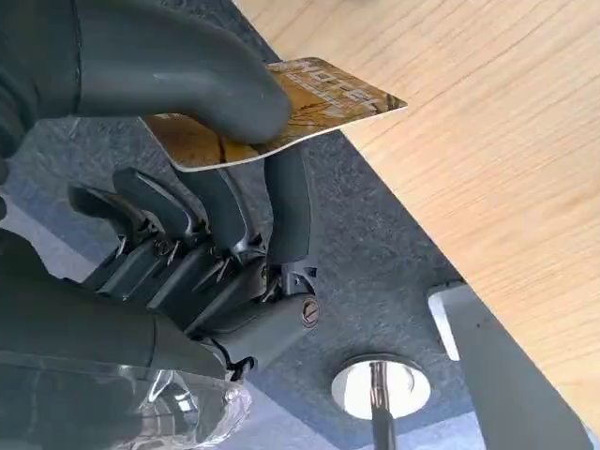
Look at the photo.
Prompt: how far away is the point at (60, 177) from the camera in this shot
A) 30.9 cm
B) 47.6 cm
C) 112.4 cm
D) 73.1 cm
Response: C

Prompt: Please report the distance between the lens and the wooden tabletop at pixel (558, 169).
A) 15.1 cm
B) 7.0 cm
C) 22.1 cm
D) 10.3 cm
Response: C

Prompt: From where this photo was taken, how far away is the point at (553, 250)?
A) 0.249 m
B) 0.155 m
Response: A

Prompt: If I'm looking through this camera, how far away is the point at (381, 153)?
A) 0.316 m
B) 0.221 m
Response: B

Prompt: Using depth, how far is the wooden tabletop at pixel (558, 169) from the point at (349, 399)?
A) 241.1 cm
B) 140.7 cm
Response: B

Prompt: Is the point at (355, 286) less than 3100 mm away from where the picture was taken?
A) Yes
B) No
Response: A

